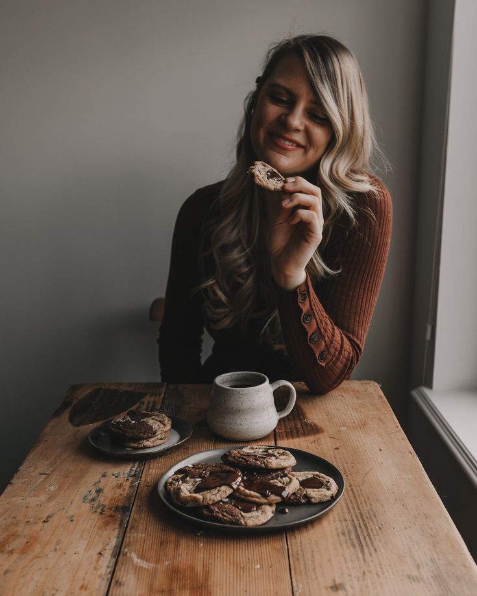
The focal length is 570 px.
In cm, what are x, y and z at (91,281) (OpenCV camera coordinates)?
(-50, -6, 194)

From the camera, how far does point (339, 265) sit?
143cm

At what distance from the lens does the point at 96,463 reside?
3.13 feet

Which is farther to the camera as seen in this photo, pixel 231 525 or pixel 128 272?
pixel 128 272

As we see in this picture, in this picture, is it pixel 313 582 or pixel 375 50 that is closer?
pixel 313 582

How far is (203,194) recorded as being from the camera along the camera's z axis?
1.68m

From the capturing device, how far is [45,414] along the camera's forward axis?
2.02m

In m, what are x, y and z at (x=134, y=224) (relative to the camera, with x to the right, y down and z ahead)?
(-0.35, -0.25, 1.91)

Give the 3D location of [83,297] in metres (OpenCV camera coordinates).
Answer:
(-0.53, 0.00, 1.95)

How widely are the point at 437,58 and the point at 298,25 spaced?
435 millimetres

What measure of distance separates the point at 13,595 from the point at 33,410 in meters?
1.45

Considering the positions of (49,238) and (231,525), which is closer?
(231,525)

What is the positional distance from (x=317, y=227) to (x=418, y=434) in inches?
37.5

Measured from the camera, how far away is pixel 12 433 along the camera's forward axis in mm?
2018

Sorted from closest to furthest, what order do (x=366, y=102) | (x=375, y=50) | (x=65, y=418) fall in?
1. (x=65, y=418)
2. (x=366, y=102)
3. (x=375, y=50)

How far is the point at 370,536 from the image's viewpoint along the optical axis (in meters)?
0.74

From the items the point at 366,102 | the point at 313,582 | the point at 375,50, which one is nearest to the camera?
the point at 313,582

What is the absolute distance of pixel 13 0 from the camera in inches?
69.2

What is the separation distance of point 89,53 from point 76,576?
5.21ft

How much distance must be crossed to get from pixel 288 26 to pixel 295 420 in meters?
1.28

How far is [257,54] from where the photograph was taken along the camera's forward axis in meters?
1.80

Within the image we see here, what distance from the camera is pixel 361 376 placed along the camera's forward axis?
6.59ft

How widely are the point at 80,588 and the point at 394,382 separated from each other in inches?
60.4
